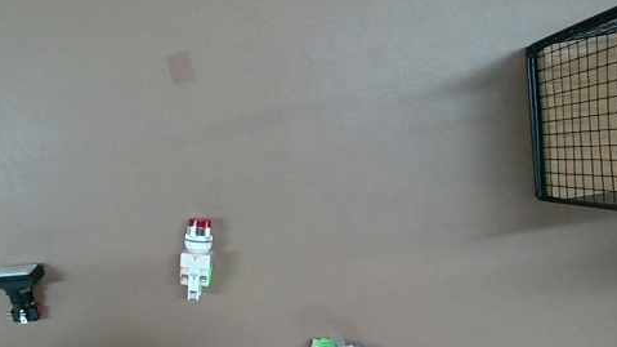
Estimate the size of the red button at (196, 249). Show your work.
Actual span ≈ 8.4 cm
Endpoints: (196, 218), (196, 299)
Span in the image = 299 - 218 = 81 px
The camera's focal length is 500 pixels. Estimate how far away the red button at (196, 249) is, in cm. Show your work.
Depth = focal length · actual span / span in the image = 500 · 8.4 / 81 = 51.9 cm
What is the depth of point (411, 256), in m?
0.536
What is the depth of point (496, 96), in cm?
50.6
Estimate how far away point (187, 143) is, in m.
0.521
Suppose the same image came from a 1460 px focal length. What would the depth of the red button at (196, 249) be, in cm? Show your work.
Depth = focal length · actual span / span in the image = 1460 · 8.4 / 81 = 151.4 cm
